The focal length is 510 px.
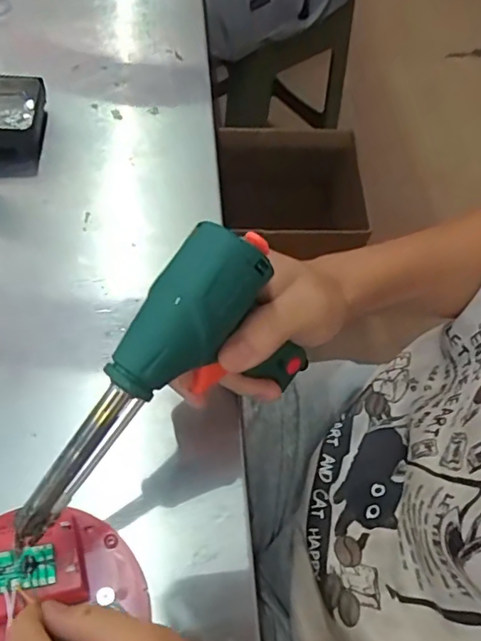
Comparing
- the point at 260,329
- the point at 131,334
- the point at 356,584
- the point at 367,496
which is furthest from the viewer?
the point at 367,496

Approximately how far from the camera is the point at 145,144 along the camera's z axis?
0.490 metres

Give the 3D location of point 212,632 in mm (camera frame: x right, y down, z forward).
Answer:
(-25, 281, 433)

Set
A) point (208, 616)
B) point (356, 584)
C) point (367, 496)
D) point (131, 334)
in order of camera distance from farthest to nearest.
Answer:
1. point (208, 616)
2. point (367, 496)
3. point (356, 584)
4. point (131, 334)

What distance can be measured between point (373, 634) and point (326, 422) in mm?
179

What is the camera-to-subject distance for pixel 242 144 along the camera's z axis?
1.077 metres

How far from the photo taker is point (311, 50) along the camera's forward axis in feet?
4.164

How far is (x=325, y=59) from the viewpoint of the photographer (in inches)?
51.97

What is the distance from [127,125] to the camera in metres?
0.498

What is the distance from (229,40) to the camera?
1074mm

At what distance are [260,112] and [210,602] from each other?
124.3cm

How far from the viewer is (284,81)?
4.183 ft

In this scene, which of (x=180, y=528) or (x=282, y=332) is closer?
(x=282, y=332)

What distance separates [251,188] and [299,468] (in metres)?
0.800

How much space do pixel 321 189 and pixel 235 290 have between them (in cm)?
101.9

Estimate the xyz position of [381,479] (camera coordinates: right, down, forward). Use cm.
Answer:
(10.5, 12.1, 39.0)

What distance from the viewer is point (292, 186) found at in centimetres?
116.8

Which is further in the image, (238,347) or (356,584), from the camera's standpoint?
(356,584)

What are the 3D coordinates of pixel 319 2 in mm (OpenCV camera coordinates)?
(141, -594, 1079)

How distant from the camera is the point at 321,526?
376 millimetres

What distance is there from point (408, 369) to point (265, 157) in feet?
2.518

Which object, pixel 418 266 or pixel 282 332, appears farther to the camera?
pixel 418 266

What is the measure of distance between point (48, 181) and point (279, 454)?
315mm
